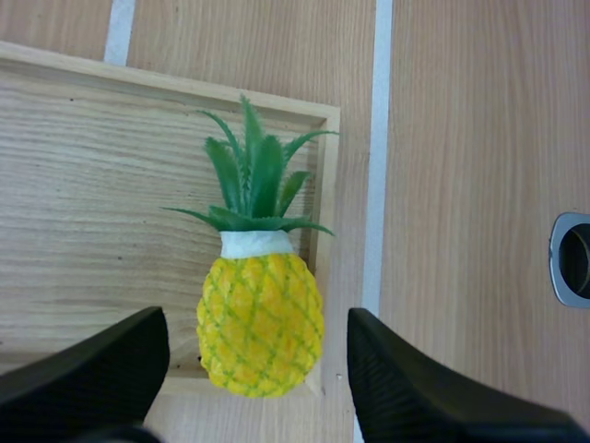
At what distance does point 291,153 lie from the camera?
16.9 cm

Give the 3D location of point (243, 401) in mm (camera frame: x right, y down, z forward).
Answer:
(-30, 99, 201)

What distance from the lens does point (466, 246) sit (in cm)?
24.1

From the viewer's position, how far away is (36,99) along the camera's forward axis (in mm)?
185

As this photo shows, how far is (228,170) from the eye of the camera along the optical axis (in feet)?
0.502

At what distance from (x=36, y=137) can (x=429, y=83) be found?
0.792 feet

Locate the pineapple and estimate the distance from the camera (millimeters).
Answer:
(261, 324), 141 millimeters

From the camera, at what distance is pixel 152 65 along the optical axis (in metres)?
0.208

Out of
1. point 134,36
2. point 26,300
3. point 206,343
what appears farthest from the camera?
point 134,36

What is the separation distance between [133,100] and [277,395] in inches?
6.63

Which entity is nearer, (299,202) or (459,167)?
(299,202)

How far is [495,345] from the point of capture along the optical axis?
0.238m

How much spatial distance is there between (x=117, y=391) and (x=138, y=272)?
108mm

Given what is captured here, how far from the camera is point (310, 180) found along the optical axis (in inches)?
8.34

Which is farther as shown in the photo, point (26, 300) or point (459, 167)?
point (459, 167)

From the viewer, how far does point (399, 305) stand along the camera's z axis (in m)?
0.227

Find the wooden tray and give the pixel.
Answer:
(92, 185)

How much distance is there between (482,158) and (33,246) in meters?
0.279

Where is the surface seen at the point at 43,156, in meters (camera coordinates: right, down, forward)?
(-0.131, -0.036, 0.183)
